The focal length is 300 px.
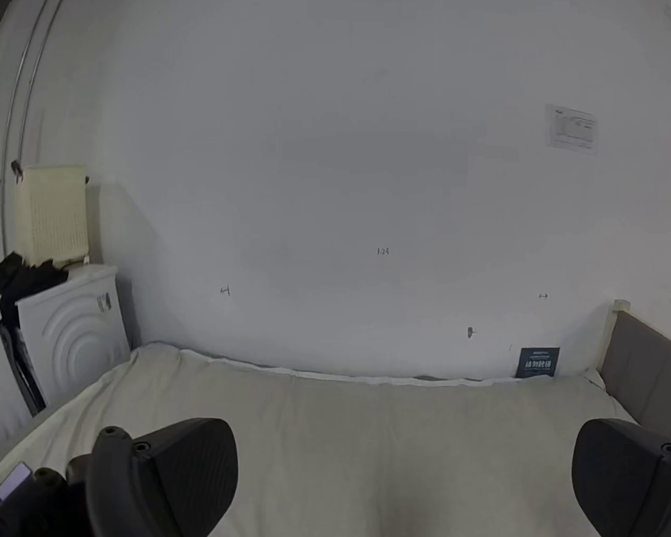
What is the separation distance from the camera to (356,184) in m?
0.996

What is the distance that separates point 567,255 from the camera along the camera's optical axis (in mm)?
859

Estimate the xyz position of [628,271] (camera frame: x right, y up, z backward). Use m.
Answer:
(1.138, -0.006, -0.793)

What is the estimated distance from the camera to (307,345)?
1164 millimetres

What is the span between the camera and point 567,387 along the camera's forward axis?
81.2 centimetres

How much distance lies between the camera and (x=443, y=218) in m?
0.950

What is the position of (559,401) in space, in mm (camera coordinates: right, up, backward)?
(733, -462, -751)

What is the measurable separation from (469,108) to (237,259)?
1014 millimetres

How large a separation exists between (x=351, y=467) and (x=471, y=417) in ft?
1.316

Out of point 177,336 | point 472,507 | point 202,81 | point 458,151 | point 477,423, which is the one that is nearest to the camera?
point 472,507

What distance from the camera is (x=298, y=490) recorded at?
56.7cm

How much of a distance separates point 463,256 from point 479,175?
0.935 ft

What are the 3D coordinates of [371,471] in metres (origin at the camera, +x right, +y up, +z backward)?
(0.065, -0.488, -0.619)

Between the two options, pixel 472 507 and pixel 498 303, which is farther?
pixel 498 303

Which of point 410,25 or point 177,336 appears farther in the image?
point 177,336

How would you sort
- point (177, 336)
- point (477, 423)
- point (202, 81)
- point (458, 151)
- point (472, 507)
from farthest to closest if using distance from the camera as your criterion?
point (177, 336) → point (202, 81) → point (458, 151) → point (477, 423) → point (472, 507)

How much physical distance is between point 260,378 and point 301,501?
1.758 ft

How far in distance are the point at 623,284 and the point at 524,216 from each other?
1.808 feet

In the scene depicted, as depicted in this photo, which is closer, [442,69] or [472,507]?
[472,507]

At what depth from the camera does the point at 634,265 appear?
2.560 ft

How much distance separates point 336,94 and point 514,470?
126.2 cm

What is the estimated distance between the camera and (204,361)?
1.121m

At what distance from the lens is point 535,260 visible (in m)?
0.895
